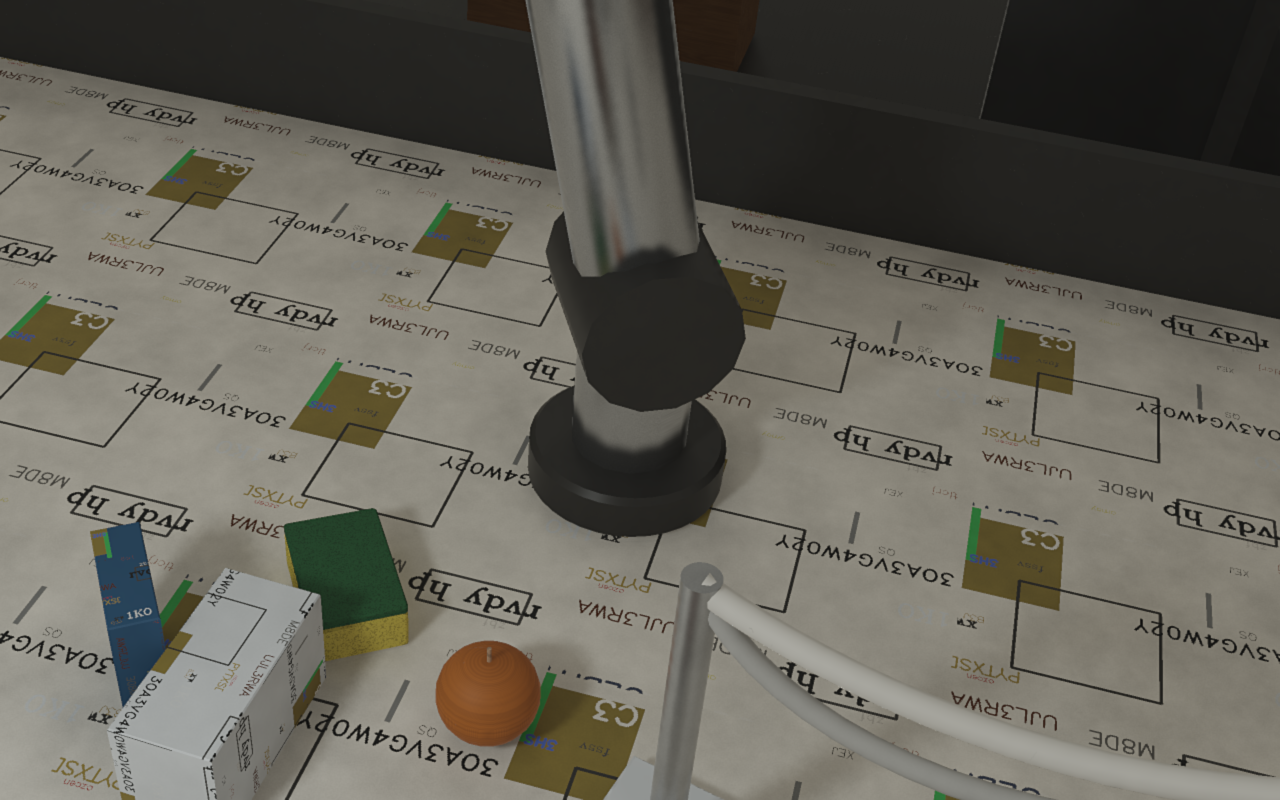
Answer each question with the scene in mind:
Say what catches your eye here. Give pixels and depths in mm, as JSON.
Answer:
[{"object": "box", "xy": [222, 694], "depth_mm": 810}]

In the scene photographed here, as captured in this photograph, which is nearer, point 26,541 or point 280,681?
point 280,681

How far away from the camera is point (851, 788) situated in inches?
34.77

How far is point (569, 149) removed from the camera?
87.7 cm

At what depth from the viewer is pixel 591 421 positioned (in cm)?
101.0

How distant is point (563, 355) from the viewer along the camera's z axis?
117.5 centimetres

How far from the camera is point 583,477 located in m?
1.017

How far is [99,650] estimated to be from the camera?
917 millimetres

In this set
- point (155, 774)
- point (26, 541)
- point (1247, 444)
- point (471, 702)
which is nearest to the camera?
point (155, 774)

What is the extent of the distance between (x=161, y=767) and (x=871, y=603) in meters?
0.447

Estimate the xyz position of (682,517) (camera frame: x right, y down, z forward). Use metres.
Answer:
(0.028, 0.078, 1.027)

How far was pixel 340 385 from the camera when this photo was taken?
1126 mm

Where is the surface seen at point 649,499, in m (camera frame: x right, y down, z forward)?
(0.006, 0.065, 1.007)

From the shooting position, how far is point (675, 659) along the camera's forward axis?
0.717 meters

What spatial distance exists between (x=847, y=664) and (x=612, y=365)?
1.037 ft

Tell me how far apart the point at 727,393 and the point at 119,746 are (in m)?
0.523

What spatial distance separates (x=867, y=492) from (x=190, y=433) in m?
0.471

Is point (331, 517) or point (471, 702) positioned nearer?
point (471, 702)
